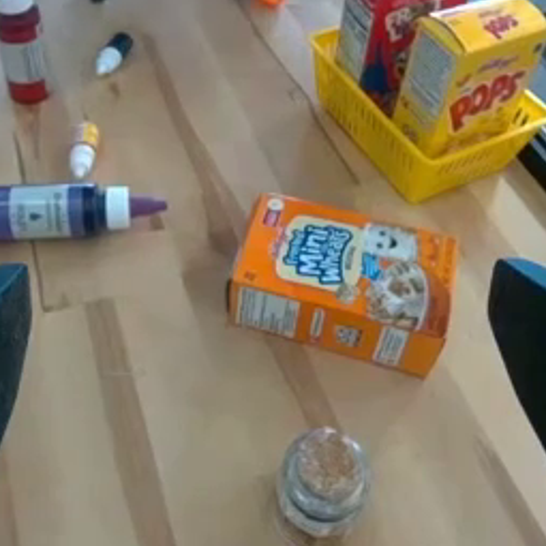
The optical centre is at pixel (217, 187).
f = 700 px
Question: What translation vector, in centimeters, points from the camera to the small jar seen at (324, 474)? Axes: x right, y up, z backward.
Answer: [4.9, -13.0, -30.2]

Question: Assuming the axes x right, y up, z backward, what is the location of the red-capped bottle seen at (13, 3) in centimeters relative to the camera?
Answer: [-13.9, 12.2, -48.9]

